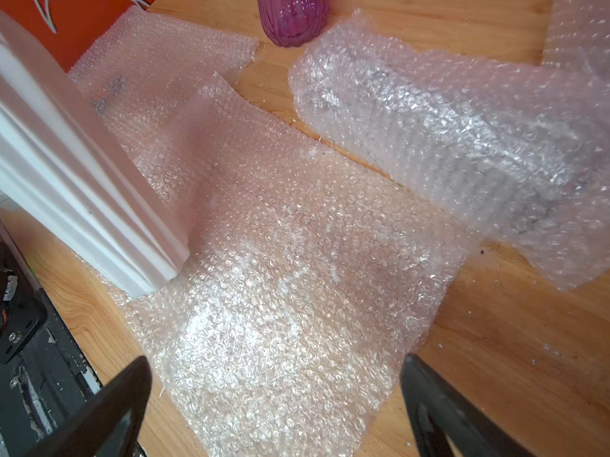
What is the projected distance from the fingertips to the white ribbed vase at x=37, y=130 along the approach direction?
11.8 cm in the pointing direction.

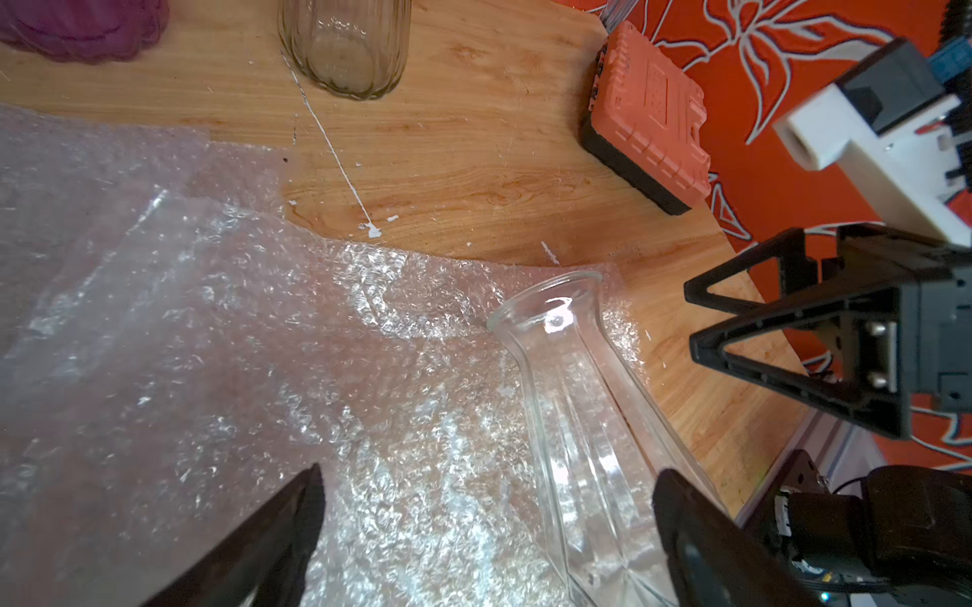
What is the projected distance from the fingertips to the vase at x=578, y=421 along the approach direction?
14.7 cm in the pointing direction.

